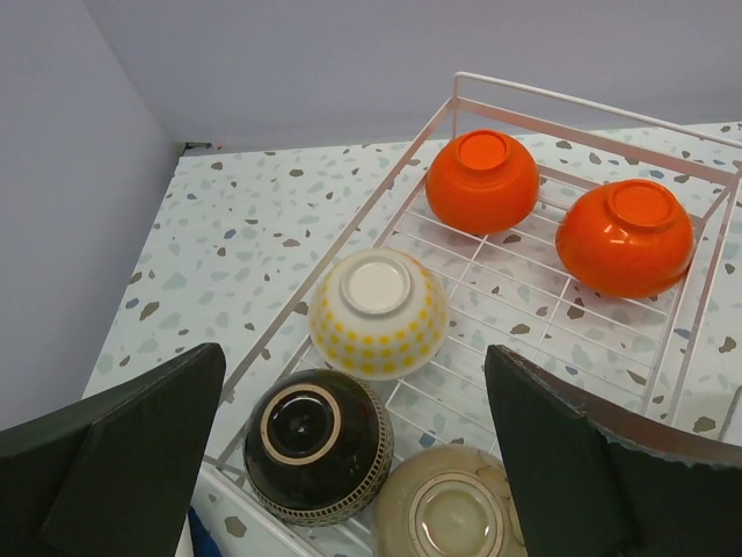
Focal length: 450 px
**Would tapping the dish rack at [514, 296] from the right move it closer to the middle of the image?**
yes

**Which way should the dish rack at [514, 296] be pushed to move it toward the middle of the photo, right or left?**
left

